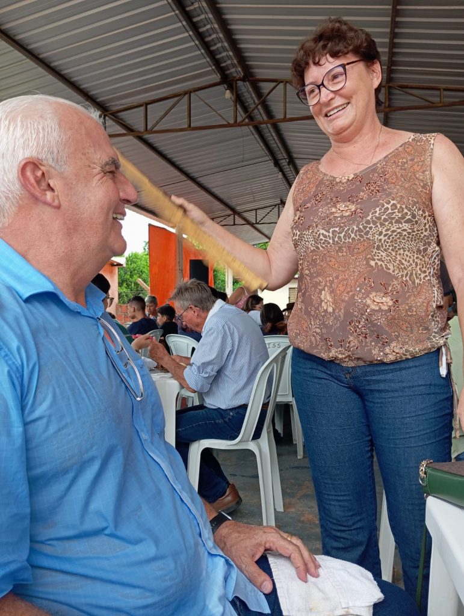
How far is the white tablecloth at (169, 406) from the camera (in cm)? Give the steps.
Edges: (157, 370), (174, 446)
True size ~ 39.2 cm
Size in pixels = sqrt((174 - 157)**2 + (446 - 370)**2) = 78 px
Focal length ~ 530 px
Depth = focal length * true size / size in pixels = 530 * 39.2 / 78 = 266.4 cm
